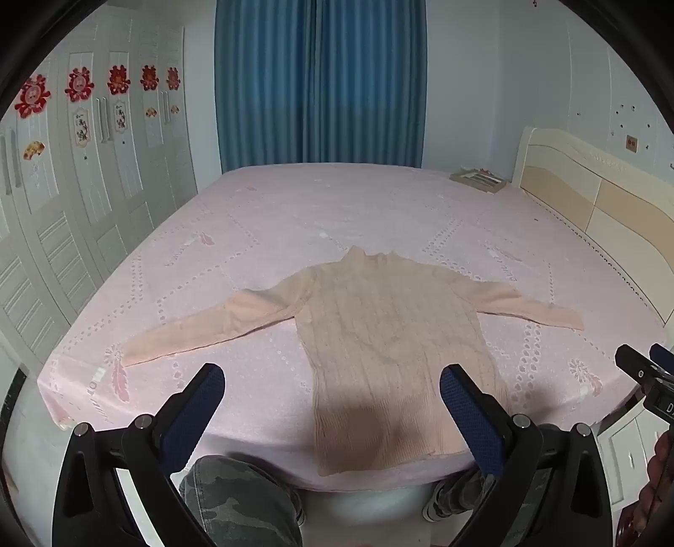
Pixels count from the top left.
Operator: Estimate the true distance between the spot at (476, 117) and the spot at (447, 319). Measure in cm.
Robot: 246.9
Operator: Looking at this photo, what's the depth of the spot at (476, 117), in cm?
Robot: 180.5
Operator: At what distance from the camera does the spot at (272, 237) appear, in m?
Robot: 0.777
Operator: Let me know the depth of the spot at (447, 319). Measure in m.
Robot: 0.498
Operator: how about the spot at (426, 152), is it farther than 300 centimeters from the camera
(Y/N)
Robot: N
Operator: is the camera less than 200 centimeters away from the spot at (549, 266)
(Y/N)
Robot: Y
